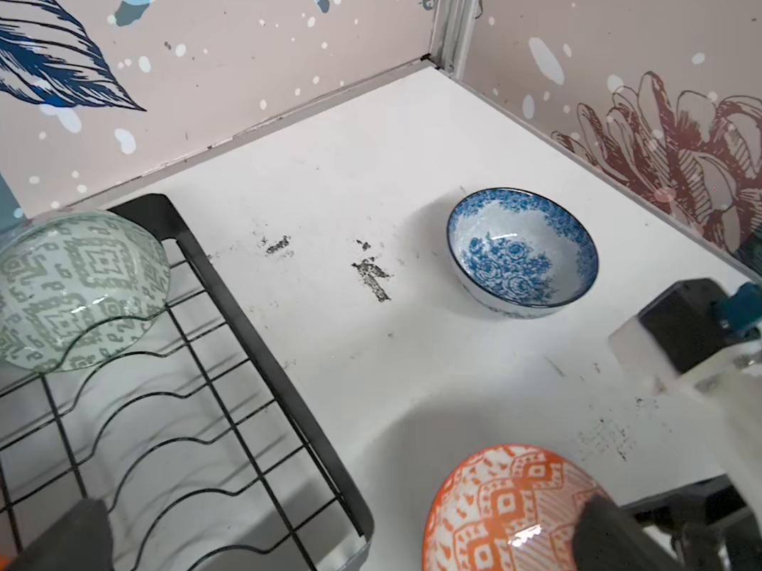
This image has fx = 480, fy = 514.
Operator: When the blue-white floral bowl seen at (523, 250) is dragged toward the photo's centre, which side of it leads, left or right?
Robot: left
Operator: If the blue-white floral bowl seen at (523, 250) gets towed away from the middle of the image, which side goes last, left or right?
Robot: left
